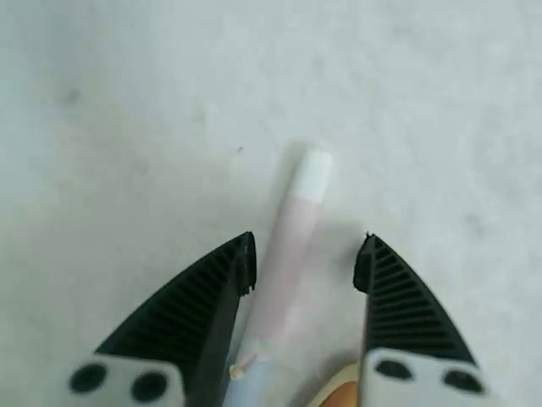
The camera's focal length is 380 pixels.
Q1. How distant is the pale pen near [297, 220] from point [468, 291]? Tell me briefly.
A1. Estimated: 6.7 centimetres.

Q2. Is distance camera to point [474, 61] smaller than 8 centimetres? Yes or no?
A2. no

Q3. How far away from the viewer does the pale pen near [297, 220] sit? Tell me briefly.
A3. Approximately 14.3 centimetres.

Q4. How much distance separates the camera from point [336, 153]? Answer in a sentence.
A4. Point [336, 153] sits about 13.9 centimetres away.

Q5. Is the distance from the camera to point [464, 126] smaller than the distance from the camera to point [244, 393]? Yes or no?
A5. yes

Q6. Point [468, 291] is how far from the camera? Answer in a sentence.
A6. I'd estimate 13.9 centimetres.

